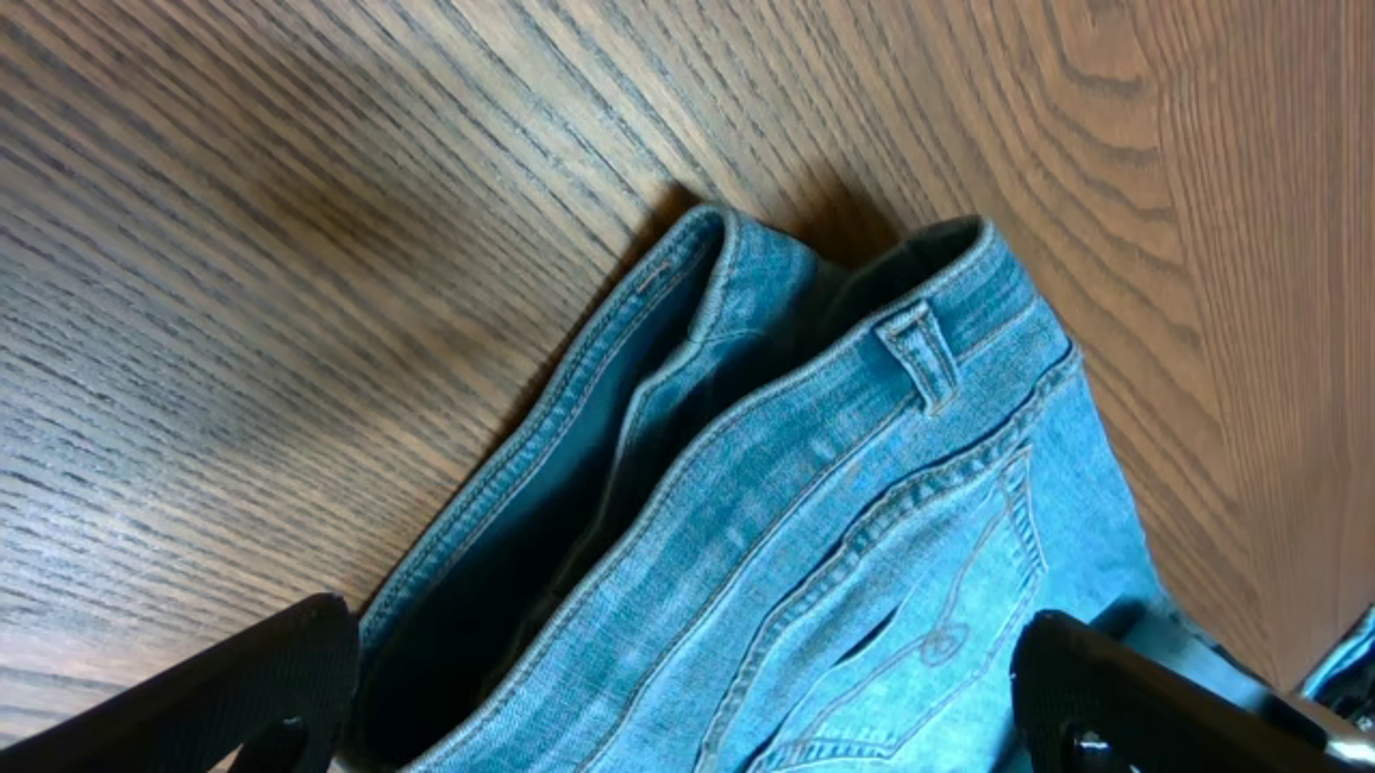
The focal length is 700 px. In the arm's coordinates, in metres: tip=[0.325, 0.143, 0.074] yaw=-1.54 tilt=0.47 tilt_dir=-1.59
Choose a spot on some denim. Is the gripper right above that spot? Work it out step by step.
Denim: at (722, 582)
Spot straight below the gripper: (518, 378)
Offset right in the picture: about 0.039 m
Offset up in the picture: about -0.052 m
Picture right, in the arm's axes = (cos(yaw), sin(yaw)) = (cos(-1.54), sin(-1.54)) = (0.031, -1.000)
Picture up, in the arm's axes = (-sin(yaw), cos(yaw)) = (1.000, 0.031)
Move = offset right * picture right + offset up * picture up = 0.039 * (0.031, -1.000) + (-0.052) * (1.000, 0.031) = (-0.051, -0.041) m
Target = tip + move = (0.325, 0.143) + (-0.051, -0.041) = (0.274, 0.102) m
Distance to move = sqrt((-0.051)^2 + (-0.041)^2) = 0.065 m
Lined up (within 0.02 m)? 0.065 >= 0.02, so no
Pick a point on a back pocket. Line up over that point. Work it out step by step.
Back pocket: at (875, 643)
Spot straight below the gripper: (518, 378)
Offset right in the picture: about 0.107 m
Offset up in the picture: about -0.115 m
Picture right, in the arm's axes = (cos(yaw), sin(yaw)) = (cos(-1.54), sin(-1.54)) = (0.031, -1.000)
Picture up, in the arm's axes = (-sin(yaw), cos(yaw)) = (1.000, 0.031)
Move = offset right * picture right + offset up * picture up = 0.107 * (0.031, -1.000) + (-0.115) * (1.000, 0.031) = (-0.112, -0.111) m
Target = tip + move = (0.325, 0.143) + (-0.112, -0.111) = (0.213, 0.032) m
Distance to move = sqrt((-0.112)^2 + (-0.111)^2) = 0.158 m
Lined up before the move (within 0.02 m)? 0.158 >= 0.02, so no
